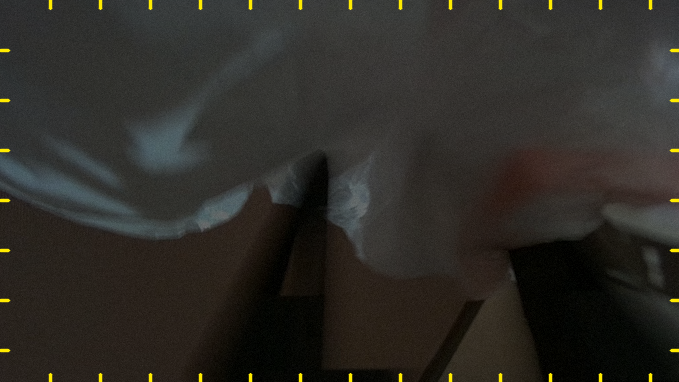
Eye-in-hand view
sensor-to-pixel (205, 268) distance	14 inches
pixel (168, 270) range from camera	13 inches
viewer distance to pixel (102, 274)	12 inches
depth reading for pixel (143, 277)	13 inches
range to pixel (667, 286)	17 inches
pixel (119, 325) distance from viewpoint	13 inches
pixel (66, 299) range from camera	12 inches
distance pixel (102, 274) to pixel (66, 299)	1 inch
